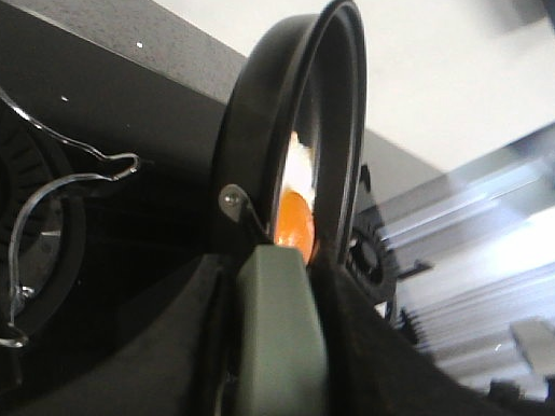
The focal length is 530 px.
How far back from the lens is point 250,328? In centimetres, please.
Looks like 8.6 cm.
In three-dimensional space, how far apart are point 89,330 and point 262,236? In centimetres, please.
Approximately 21.9 cm.
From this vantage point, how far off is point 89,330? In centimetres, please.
Somewhere near 32.5 cm.
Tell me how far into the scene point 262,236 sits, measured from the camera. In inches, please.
I'd estimate 5.7 in.
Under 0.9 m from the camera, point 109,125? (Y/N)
Y.
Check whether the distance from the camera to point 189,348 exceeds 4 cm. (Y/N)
Y.
